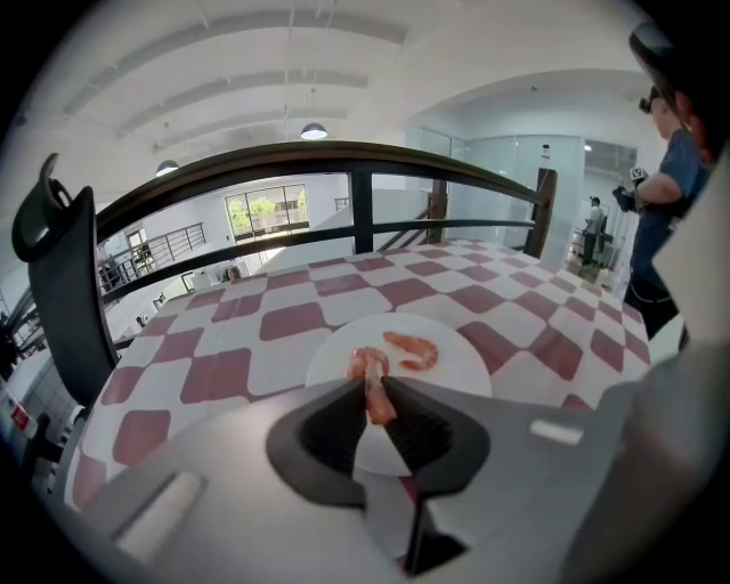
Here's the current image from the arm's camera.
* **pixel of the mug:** Not in this picture
